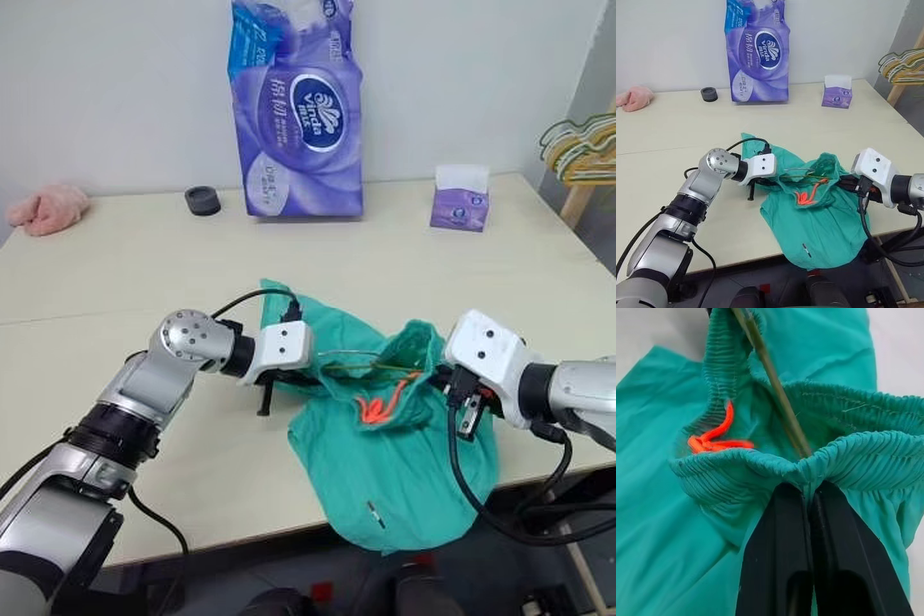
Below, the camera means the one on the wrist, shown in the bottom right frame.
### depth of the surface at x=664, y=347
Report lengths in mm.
243 mm

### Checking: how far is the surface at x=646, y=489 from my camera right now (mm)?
180 mm

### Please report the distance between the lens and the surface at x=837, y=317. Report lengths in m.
0.255 m

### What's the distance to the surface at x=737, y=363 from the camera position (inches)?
7.5 in

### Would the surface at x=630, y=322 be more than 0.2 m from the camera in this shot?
yes

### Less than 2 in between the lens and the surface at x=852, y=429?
no

